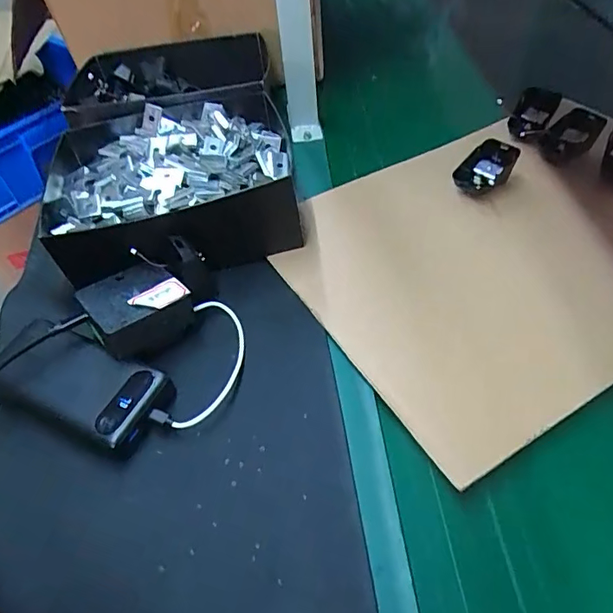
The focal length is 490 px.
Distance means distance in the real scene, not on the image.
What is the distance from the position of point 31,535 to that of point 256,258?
30.4 cm

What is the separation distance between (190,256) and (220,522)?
0.739 feet

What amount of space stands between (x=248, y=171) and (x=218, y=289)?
119 mm

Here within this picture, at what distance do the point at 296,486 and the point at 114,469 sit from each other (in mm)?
139

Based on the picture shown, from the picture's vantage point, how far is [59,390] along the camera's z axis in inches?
15.63

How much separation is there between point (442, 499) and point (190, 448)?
0.631 ft

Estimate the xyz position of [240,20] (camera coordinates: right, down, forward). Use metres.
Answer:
(-0.094, -0.404, 0.689)

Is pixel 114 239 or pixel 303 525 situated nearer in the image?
pixel 303 525

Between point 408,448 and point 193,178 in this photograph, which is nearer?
point 408,448

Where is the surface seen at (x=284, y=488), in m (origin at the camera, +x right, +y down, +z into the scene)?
(-0.016, 0.133, 0.357)

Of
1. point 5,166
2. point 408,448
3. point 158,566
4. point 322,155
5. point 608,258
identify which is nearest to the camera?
point 158,566

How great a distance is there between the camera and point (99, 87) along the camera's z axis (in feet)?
1.971

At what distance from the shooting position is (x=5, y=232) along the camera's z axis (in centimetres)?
109.9

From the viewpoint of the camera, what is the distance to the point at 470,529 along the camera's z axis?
34.1 centimetres

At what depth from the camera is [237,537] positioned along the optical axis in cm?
33.4

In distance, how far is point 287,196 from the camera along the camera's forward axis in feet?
1.503

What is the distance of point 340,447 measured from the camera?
0.372m

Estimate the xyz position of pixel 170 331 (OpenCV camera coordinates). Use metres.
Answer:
(-0.120, 0.022, 0.430)

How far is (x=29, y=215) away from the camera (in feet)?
3.562

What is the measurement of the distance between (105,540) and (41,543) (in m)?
0.051

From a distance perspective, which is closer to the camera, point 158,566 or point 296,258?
point 158,566

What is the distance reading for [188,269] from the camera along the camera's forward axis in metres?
0.455

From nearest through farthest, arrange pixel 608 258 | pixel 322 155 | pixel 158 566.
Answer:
1. pixel 158 566
2. pixel 608 258
3. pixel 322 155
